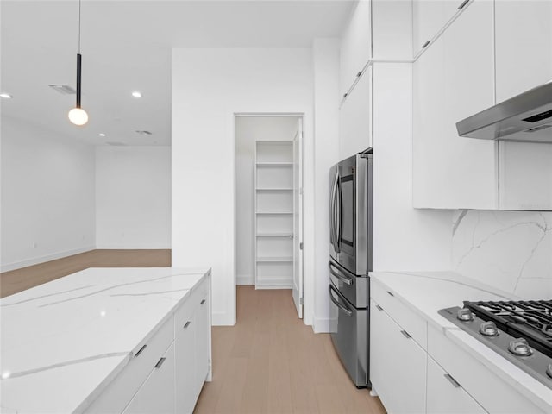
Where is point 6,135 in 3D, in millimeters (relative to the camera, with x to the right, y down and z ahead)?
(-5171, -1365, 5734)

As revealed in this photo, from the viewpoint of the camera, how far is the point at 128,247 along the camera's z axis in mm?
8516

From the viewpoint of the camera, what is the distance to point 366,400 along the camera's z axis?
2043 millimetres

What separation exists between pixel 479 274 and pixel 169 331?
189 cm

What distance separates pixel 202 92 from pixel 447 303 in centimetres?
302

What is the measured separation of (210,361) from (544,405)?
6.64ft

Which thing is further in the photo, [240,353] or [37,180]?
[37,180]

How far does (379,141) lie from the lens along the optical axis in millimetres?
2139

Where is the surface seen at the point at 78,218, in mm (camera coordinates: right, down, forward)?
(-5128, 303, 7777)

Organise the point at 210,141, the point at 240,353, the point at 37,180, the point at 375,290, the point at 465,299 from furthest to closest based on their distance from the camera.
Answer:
1. the point at 37,180
2. the point at 210,141
3. the point at 240,353
4. the point at 375,290
5. the point at 465,299

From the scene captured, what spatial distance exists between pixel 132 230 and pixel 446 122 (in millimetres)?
8514

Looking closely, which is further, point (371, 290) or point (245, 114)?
point (245, 114)

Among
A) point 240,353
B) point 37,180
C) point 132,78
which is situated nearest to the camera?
point 240,353

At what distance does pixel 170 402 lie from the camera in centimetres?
138

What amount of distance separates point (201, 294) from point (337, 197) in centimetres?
130

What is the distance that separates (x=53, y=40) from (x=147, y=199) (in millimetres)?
5788

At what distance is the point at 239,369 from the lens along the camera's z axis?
2434 millimetres

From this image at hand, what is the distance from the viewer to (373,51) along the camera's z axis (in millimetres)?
2119

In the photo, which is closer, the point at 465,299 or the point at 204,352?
the point at 465,299

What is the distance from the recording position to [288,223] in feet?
16.3

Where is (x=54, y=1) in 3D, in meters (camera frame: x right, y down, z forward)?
(-1.84, -1.71, 2.48)

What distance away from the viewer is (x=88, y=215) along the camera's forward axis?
8.15 m

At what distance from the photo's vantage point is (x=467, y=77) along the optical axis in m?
1.54
